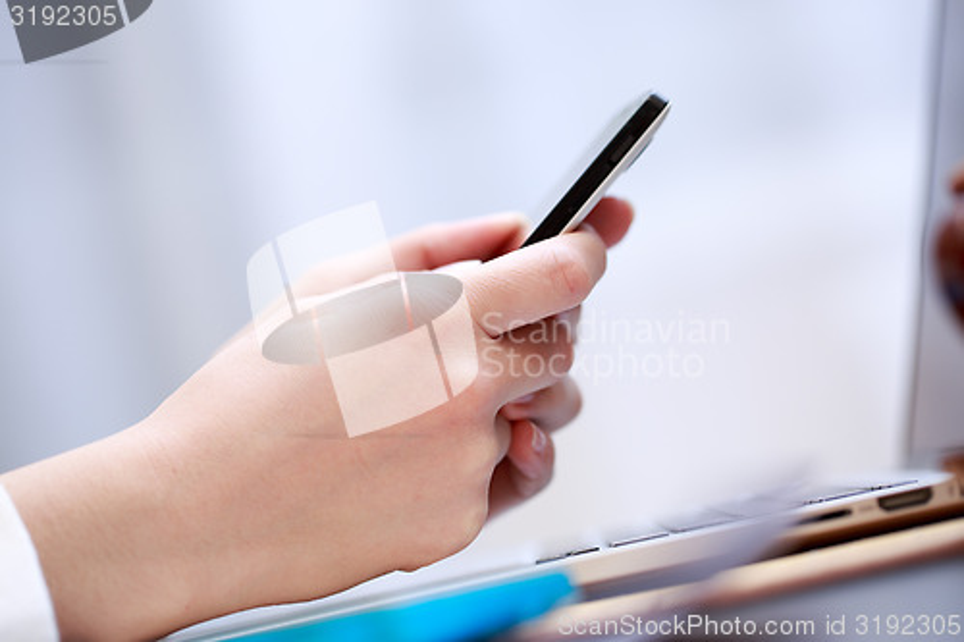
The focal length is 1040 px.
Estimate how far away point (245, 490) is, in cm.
30.5
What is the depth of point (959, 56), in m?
0.42
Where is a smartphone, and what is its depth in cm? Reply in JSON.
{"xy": [604, 164], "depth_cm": 33.8}
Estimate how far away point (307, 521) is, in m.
0.31
